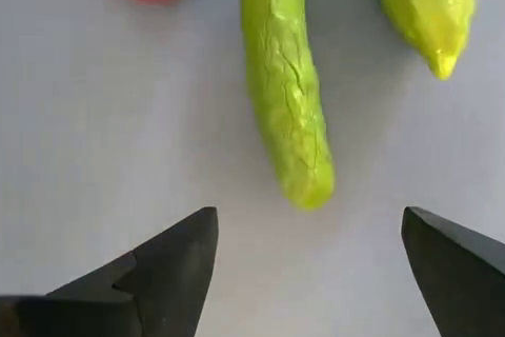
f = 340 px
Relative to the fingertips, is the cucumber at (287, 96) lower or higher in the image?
higher
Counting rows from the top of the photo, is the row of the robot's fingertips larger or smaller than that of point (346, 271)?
smaller
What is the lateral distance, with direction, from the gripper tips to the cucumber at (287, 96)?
0.4 in left
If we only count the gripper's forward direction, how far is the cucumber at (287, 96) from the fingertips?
3.4 in
